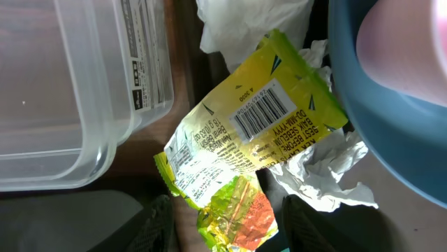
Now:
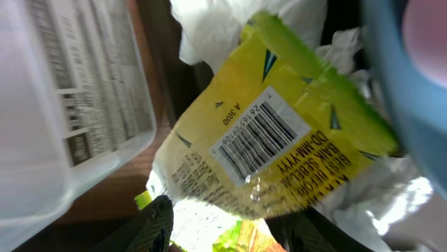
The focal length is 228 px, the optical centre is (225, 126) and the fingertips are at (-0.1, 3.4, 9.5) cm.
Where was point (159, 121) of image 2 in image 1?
[176, 96]
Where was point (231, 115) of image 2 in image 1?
[246, 95]
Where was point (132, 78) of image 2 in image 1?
[163, 58]
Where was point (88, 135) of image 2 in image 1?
[142, 92]
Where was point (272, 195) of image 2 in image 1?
[266, 150]
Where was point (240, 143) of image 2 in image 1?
[250, 114]
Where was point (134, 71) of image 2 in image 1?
[164, 53]
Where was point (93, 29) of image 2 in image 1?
[146, 18]
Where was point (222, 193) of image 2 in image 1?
[232, 148]
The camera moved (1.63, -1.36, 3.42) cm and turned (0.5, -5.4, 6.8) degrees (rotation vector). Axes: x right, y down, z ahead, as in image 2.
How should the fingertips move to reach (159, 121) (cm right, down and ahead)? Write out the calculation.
Match in image 1: (176, 96)
Lens distortion: small
With the camera's turn undone = (176, 96) rotated by (-0.5, 5.4, -6.8) degrees = (195, 103)
Parallax in x = 195 - 159 = 36 px
Pixels from centre = 195 - 225 = -30 px
Depth = (focal length * move right - pixels from centre * move ahead) / parallax = (228 * 1.63 - (-30) * 3.42) / 36 = (371.64 - (-102.6)) / 36 = 474.24 / 36 = 13.2 cm
Right of the camera = (x - centre x) * depth / focal length = (159 - 225) * 13.2 / 228 = -3.8 cm
Down from the camera = (y - centre y) * depth / focal length = (121 - 126) * 13.2 / 228 = -0.3 cm
From the fingertips = (right, down, depth) - fingertips = (-3.8, -0.3, 13.2) - (-0.1, 3.4, 9.5) = (-3.7, -3.7, 3.7) cm
Between the fingers? no
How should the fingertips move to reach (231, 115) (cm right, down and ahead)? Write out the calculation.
Match in image 1: (246, 95)
Lens distortion: small
With the camera's turn undone = (246, 95) rotated by (-0.5, 5.4, -6.8) degrees = (264, 93)
Parallax in x = 264 - 231 = 33 px
Pixels from centre = 264 - 225 = 39 px
Depth = (focal length * move right - pixels from centre * move ahead) / parallax = (228 * 1.63 - 39 * 3.42) / 33 = (371.64 - 133.38) / 33 = 238.26 / 33 = 7.2 cm
Right of the camera = (x - centre x) * depth / focal length = (231 - 225) * 7.2 / 228 = 0.2 cm
Down from the camera = (y - centre y) * depth / focal length = (115 - 126) * 7.2 / 228 = -0.3 cm
From the fingertips = (right, down, depth) - fingertips = (0.2, -0.3, 7.2) - (-0.1, 3.4, 9.5) = (0.3, -3.7, -2.3) cm
Between the fingers? no
